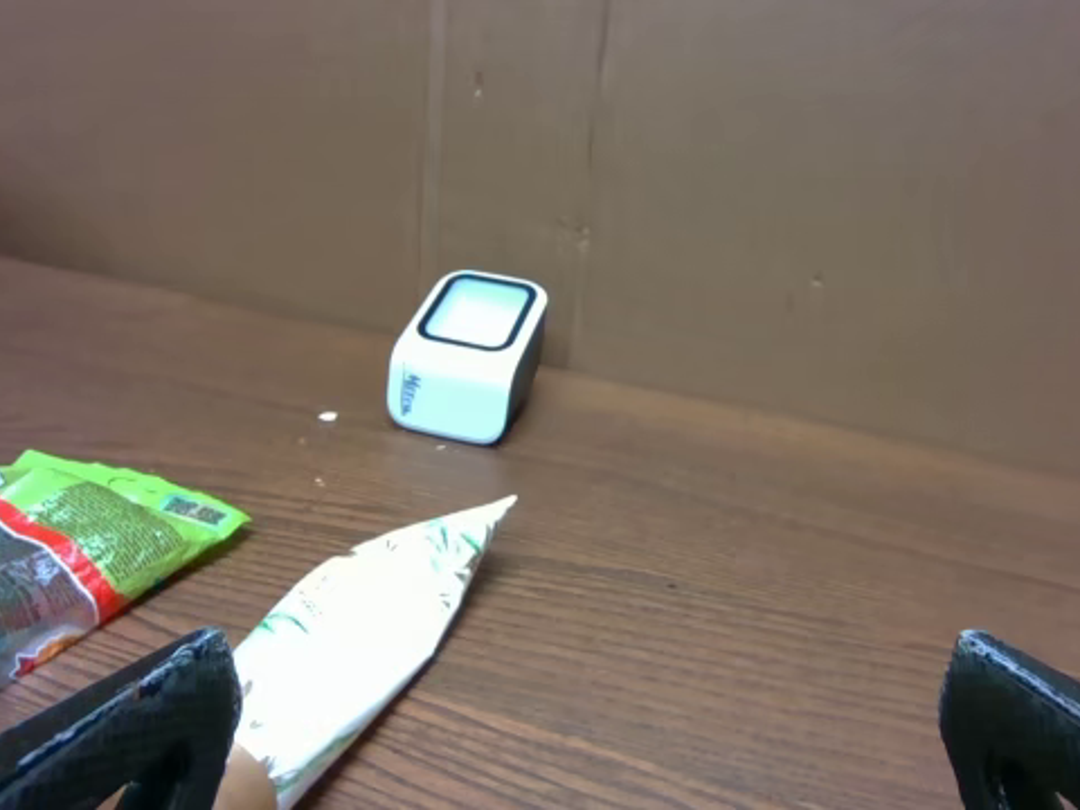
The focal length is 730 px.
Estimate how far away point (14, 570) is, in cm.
31.2
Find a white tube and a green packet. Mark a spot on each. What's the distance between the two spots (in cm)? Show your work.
White tube: at (345, 640), depth ≈ 29.5 cm
Green packet: at (14, 559), depth ≈ 31.7 cm
Gap in the image plane ≈ 15.5 cm
Depth gap = 31.7 - 29.5 = 2.2 cm
Total distance = √(gap in the image plane² + depth gap²) = √(15.5² + 2.2²) = 15.7 cm
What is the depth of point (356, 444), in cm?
50.2
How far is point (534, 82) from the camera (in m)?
0.586
